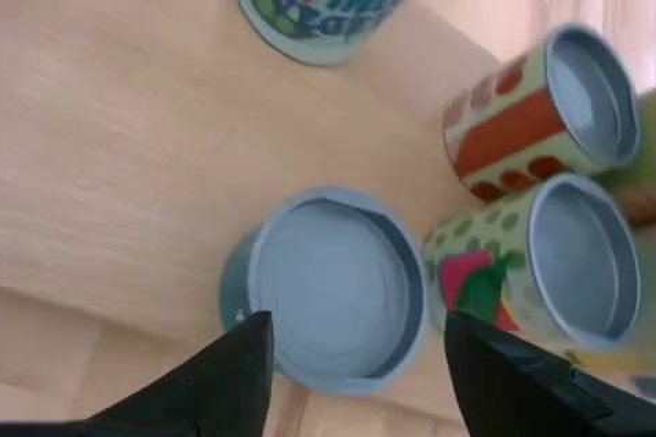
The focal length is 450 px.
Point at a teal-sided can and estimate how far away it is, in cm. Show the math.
Pixel: (330, 291)
Opposite edges: (259, 227), (413, 359)
Size in pixels = √((413 - 259)² + (359 - 227)²) = 203 px
Actual size ≈ 6.3 cm
Depth = focal length × actual size / size in pixels = 450 × 6.3 / 203 = 14.0 cm
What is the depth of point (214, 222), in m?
0.154
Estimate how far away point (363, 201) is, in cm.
14.5
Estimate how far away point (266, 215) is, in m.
0.164
